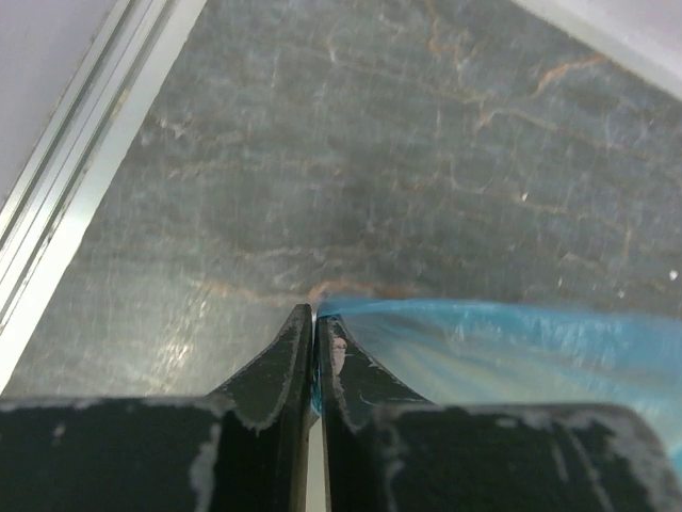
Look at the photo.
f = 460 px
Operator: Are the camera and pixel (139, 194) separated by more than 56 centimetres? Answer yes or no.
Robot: No.
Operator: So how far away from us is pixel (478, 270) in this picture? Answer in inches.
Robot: 15.3 inches.
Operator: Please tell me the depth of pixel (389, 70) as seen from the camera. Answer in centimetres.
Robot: 38.1 centimetres.
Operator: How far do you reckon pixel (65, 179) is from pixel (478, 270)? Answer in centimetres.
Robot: 34.0 centimetres.
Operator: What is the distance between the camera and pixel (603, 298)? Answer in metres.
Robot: 0.408 metres.
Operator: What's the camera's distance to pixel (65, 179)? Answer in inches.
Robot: 13.8 inches.
